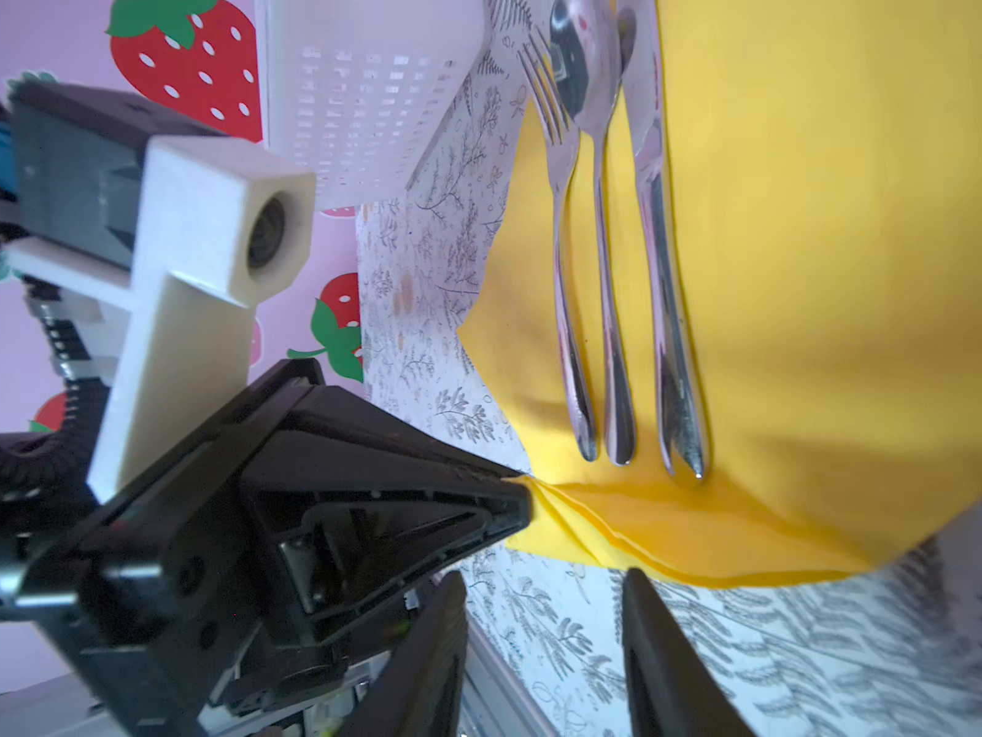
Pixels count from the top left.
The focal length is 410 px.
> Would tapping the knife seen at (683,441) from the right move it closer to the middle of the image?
yes
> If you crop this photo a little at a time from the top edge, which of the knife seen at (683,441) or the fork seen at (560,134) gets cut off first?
the fork
